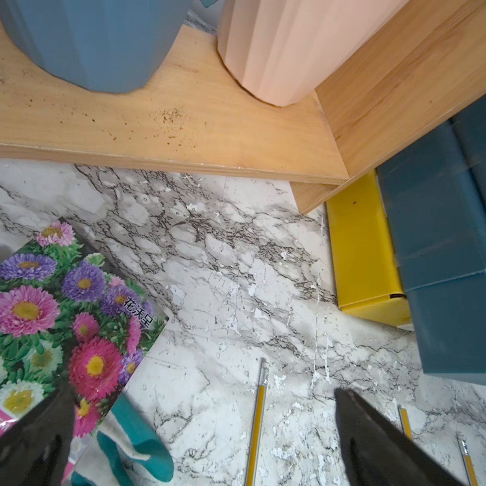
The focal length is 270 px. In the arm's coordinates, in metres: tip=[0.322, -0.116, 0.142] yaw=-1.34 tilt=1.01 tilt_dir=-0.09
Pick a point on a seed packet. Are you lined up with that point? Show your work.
Seed packet: pixel (21, 320)
Going straight down, the gripper lands at: (127, 398)
Error right in the picture ≈ -0.073 m
Error up in the picture ≈ 0.041 m
Picture right, in the arm's axes = (cos(yaw), sin(yaw)) = (cos(-1.34), sin(-1.34)) = (0.229, -0.973)
Picture up, in the arm's axes = (-sin(yaw), cos(yaw)) = (0.973, 0.229)
Move = error right * picture right + error up * picture up = -0.073 * (0.229, -0.973) + 0.041 * (0.973, 0.229) = (0.023, 0.080) m
Target = tip + move = (0.322, -0.116) + (0.023, 0.080) = (0.345, -0.036) m
Distance to move = sqrt(0.023^2 + 0.080^2) = 0.083 m
Lined up (within 0.02 m)? 0.083 >= 0.02, so no
